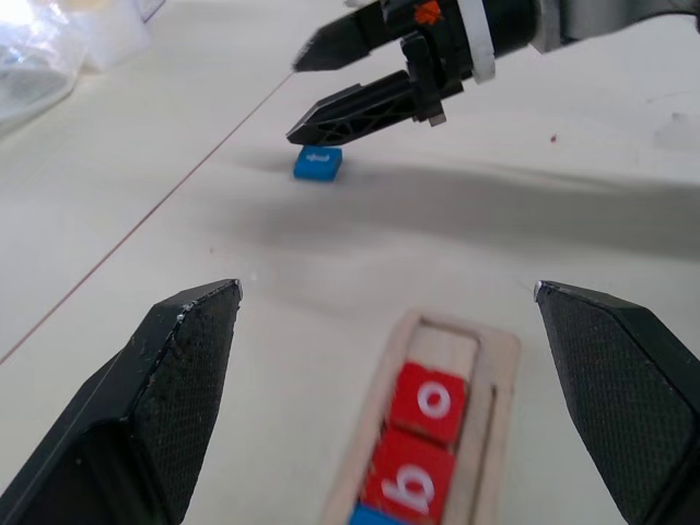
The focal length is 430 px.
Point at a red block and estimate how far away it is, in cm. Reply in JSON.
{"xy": [407, 483], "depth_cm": 16.2}
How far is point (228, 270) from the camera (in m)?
0.26
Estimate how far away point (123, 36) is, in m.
0.47
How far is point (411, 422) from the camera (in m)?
0.18
